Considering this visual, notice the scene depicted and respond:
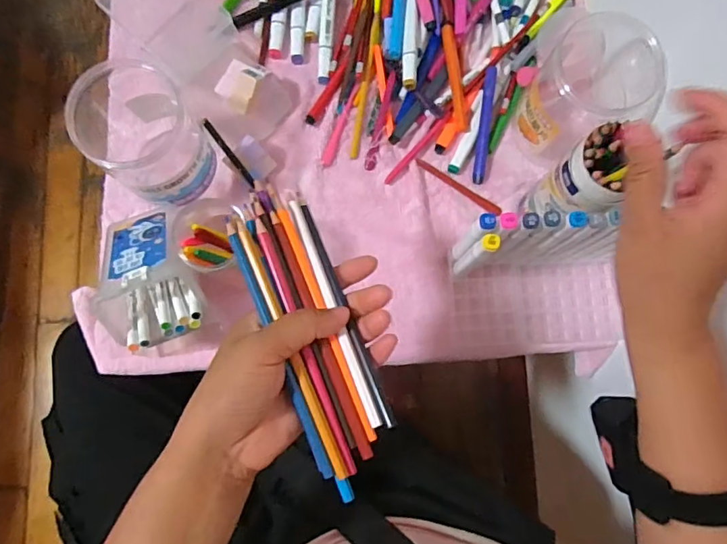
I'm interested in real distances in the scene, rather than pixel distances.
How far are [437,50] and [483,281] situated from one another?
0.278m

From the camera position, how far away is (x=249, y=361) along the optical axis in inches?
11.90

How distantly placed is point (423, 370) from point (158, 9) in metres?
0.748

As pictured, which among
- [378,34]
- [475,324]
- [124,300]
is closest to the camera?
[124,300]

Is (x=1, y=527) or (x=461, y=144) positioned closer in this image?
(x=461, y=144)

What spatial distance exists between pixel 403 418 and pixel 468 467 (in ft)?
0.545

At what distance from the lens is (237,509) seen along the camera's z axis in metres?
0.313

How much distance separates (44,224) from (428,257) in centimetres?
94.3

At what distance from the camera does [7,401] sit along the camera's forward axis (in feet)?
3.430

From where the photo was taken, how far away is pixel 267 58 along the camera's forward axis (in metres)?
0.628

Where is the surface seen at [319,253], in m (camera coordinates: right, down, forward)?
(-0.030, -0.013, 0.362)

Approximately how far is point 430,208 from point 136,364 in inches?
14.60

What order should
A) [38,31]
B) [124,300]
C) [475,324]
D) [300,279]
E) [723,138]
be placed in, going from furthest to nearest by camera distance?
[38,31], [475,324], [124,300], [300,279], [723,138]

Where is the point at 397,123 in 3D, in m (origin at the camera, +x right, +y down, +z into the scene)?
(0.040, -0.173, 0.615)

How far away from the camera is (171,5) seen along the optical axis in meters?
0.636

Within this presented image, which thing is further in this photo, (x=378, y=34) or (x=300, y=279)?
(x=378, y=34)

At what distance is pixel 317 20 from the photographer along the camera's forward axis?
63.0 cm

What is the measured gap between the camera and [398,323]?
560mm

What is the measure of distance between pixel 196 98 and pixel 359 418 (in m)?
0.445

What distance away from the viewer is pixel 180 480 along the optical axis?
298mm

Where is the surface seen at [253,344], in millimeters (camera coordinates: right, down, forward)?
(-64, 42, 306)

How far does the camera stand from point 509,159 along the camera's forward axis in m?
0.615

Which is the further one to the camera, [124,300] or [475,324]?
[475,324]
